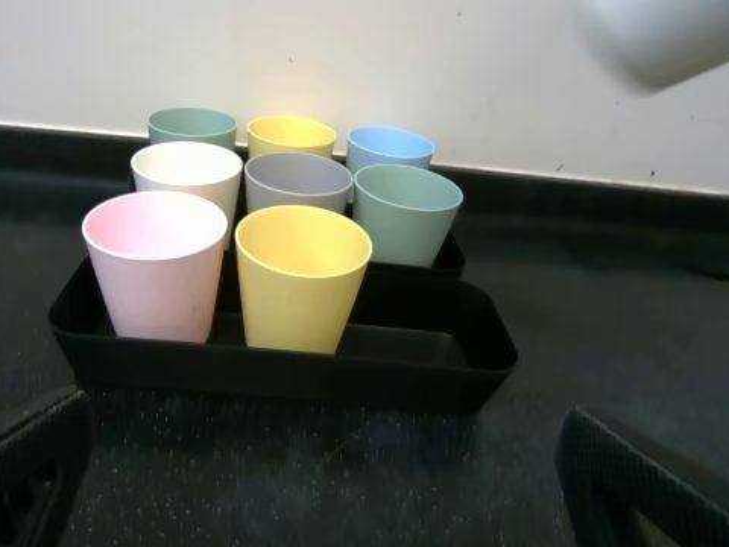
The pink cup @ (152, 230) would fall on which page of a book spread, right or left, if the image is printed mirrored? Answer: Right.
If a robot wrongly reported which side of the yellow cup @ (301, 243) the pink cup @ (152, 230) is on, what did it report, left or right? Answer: Right.
